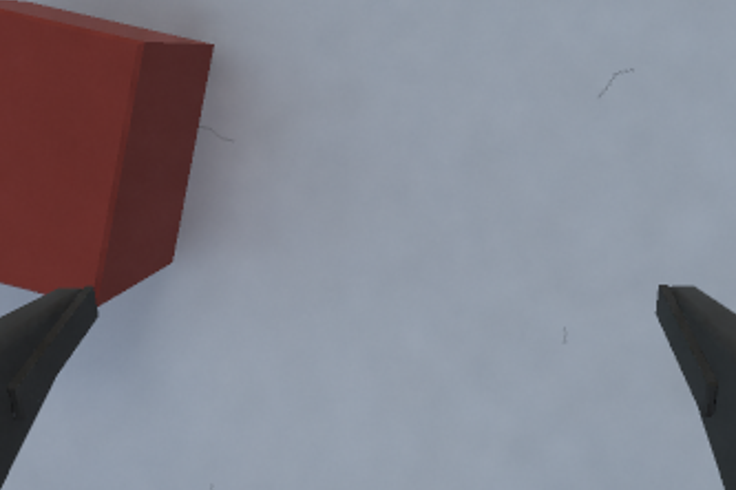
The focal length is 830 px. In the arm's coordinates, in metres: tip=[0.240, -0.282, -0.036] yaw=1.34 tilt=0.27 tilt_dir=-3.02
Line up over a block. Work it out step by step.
Block: pixel (43, 144)
Going straight down, the gripper lands at: (414, 236)
Gap right in the image ≈ -0.061 m
Gap up in the image ≈ 0.023 m
Image right, in the arm's axes = (cos(yaw), sin(yaw)) = (cos(1.34), sin(1.34)) = (0.229, 0.973)
Image up, in the arm's axes = (-sin(yaw), cos(yaw)) = (-0.973, 0.229)
Move = gap right × image right + gap up × image up = -0.061 × (0.229, 0.973) + 0.023 × (-0.973, 0.229) = (-0.036, -0.054) m
Goal = tip + move = (0.240, -0.282) + (-0.036, -0.054) = (0.204, -0.336) m
Length of the move = √((-0.036)² + (-0.054)²) = 0.065 m
Lined up before moving (within 0.02 m)? 0.065 ≥ 0.02, so no
